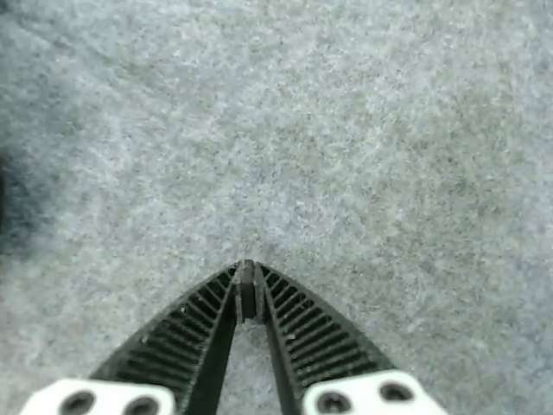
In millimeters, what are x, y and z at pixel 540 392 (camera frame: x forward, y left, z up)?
(145, -101, -70)

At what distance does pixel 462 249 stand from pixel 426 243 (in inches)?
0.56

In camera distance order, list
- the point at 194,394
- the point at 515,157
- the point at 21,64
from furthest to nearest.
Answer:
the point at 515,157 → the point at 21,64 → the point at 194,394

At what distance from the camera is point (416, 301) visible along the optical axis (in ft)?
0.463

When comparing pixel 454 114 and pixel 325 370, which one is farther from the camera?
pixel 454 114

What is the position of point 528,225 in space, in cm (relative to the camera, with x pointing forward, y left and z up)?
(14.8, -9.8, -0.8)

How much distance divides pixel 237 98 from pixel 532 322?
13.6cm

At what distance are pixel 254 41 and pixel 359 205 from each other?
6.9 centimetres

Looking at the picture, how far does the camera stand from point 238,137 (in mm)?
137

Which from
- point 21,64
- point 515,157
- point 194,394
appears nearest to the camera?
point 194,394

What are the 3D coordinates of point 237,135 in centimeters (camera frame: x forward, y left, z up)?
(13.7, 1.1, 2.4)

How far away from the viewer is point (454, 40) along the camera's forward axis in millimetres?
149

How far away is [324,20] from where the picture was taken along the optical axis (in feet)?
0.472

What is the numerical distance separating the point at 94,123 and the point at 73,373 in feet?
0.265

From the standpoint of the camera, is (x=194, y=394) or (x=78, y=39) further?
(x=78, y=39)

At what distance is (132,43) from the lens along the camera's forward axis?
0.134 metres

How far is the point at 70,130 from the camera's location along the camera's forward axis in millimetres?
130

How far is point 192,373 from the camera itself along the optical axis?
0.083m

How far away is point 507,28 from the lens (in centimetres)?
15.3

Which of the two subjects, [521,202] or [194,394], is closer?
[194,394]

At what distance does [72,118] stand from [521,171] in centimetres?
16.2

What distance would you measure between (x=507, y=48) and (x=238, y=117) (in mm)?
108

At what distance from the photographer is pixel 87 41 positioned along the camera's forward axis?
13.3 cm
